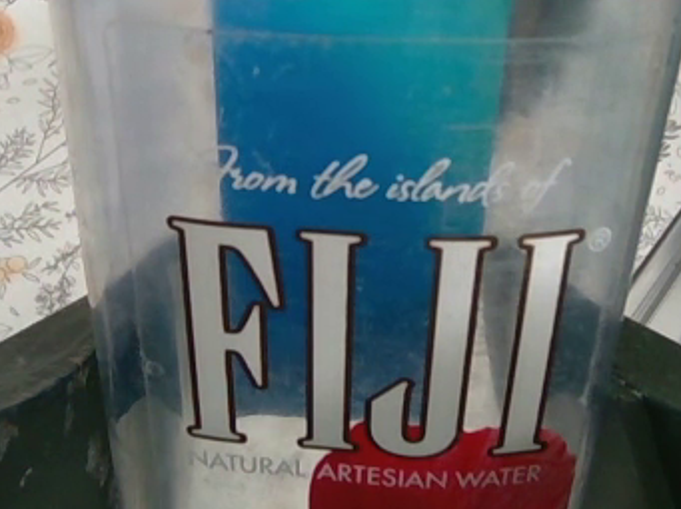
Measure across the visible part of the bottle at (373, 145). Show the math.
True size ~ 5.0 cm
Edge pixels: (70, 145), (660, 145)
Apparent size = 660 - 70 = 590 px
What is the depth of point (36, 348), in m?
0.089
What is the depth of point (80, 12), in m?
0.061
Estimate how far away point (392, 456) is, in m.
0.068
